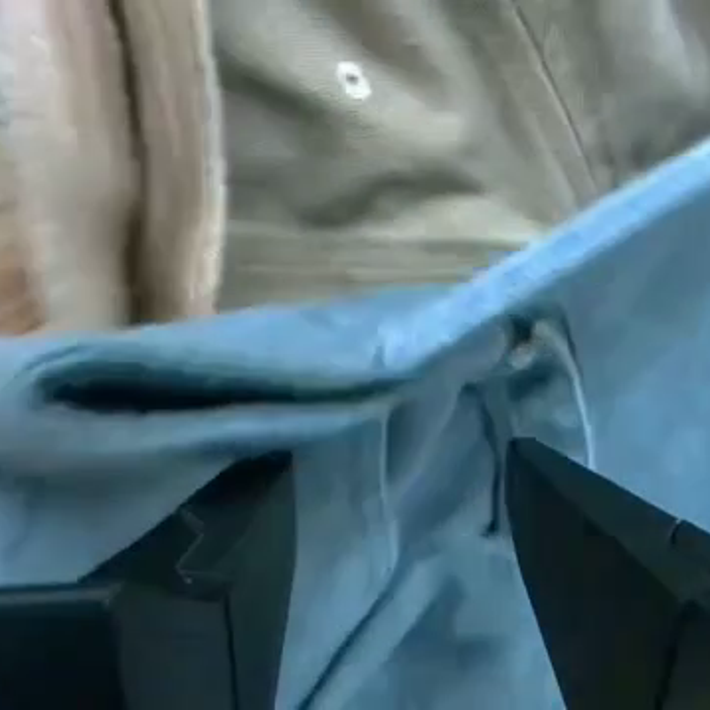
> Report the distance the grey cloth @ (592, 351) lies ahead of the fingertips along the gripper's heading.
The grey cloth @ (592, 351) is 70 mm ahead.
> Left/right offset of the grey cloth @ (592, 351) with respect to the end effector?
From here, 52 mm to the right.
